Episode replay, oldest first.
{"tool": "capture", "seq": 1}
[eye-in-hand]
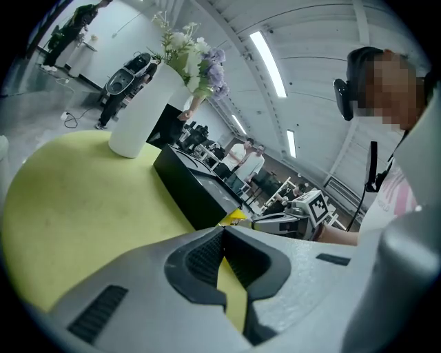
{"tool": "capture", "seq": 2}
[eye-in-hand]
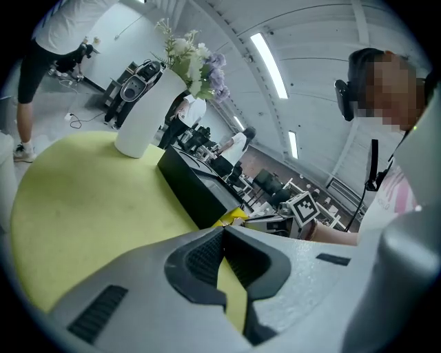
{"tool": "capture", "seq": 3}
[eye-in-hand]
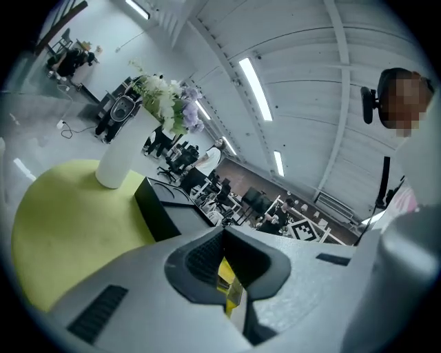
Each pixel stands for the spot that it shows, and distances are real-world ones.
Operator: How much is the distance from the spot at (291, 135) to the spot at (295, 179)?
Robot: approx 2.13 metres
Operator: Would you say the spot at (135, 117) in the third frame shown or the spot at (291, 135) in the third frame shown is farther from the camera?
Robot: The spot at (291, 135) in the third frame shown.
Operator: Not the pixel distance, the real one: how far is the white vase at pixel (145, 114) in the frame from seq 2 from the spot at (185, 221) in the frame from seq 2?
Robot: approx 0.27 metres
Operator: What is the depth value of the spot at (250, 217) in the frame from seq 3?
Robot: The depth is 4.38 metres.
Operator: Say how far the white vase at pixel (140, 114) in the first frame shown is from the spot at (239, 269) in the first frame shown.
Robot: Just about 0.32 metres.
